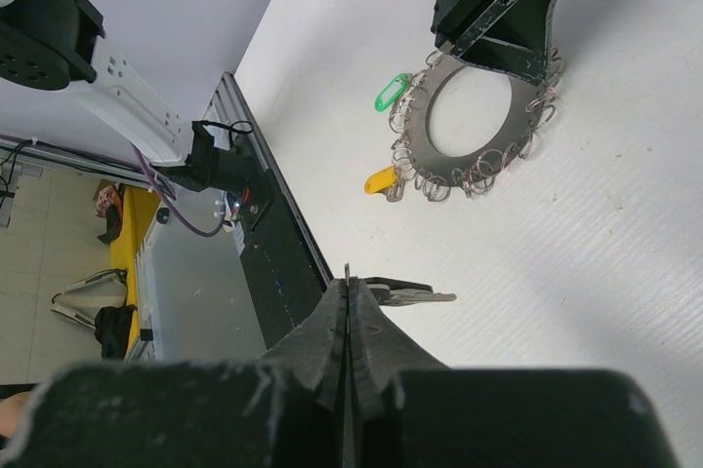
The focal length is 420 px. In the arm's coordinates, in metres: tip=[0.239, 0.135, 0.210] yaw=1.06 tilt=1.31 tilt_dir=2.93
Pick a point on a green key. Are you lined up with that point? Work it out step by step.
Green key: at (395, 88)
Where the gripper would land if lowered vertically: (573, 320)
Offset right in the image ≈ -0.145 m
Offset up in the image ≈ 0.257 m
Image right, in the arm's axes = (cos(yaw), sin(yaw)) = (cos(1.06), sin(1.06)) = (0.489, 0.872)
Image up, in the arm's axes = (-sin(yaw), cos(yaw)) = (-0.872, 0.489)
Move = offset right * image right + offset up * image up = -0.145 * (0.489, 0.872) + 0.257 * (-0.872, 0.489) = (-0.295, -0.001) m
Target = tip + move = (0.239, 0.135) + (-0.295, -0.001) = (-0.056, 0.134) m
Length of the move = sqrt((-0.295)^2 + (-0.001)^2) = 0.295 m
Lined up (within 0.02 m)? 0.295 >= 0.02, so no
